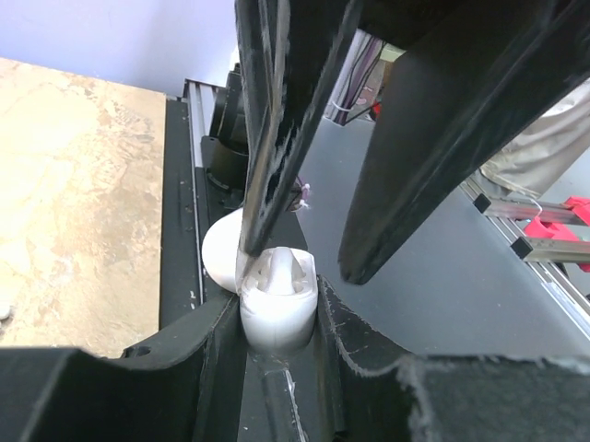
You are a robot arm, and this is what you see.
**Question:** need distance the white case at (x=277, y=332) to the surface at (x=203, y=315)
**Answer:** 0.021 meters

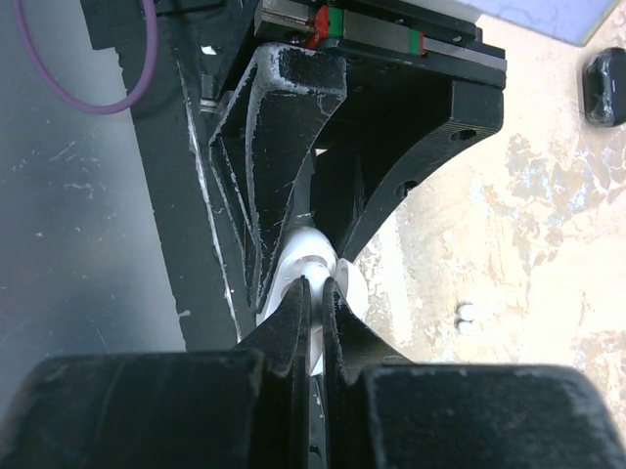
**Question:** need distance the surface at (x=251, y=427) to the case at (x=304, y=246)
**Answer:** 0.117 meters

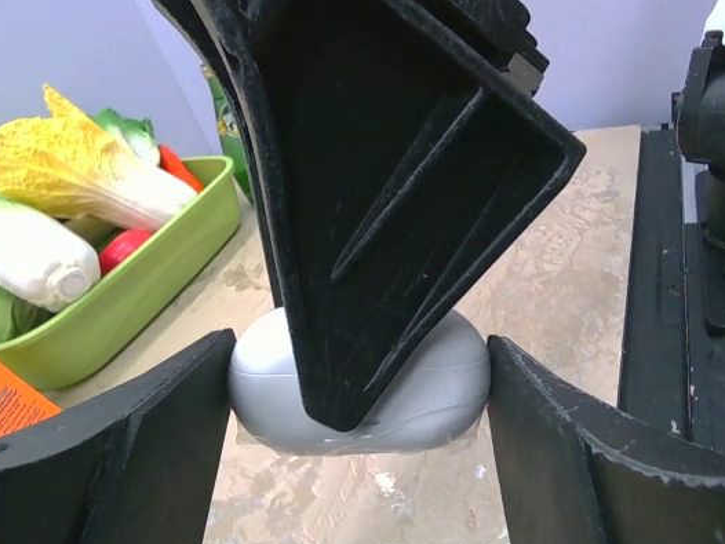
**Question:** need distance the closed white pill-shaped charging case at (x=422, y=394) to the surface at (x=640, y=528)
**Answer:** 0.069 meters

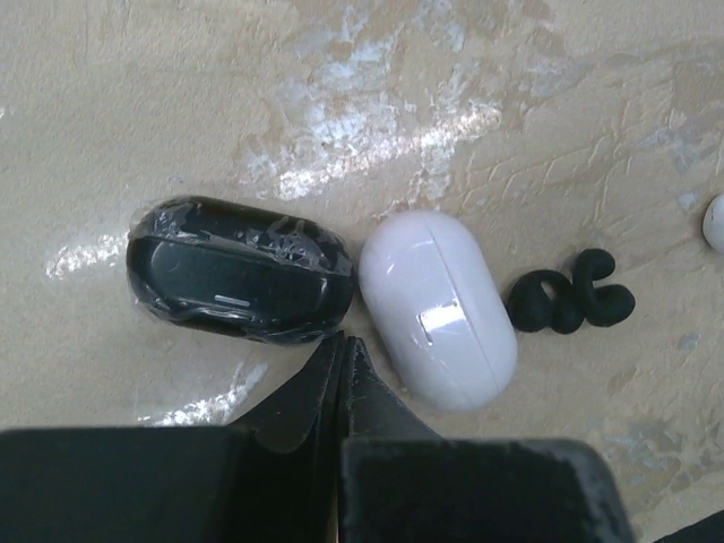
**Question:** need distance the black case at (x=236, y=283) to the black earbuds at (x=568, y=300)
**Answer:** 0.110 meters

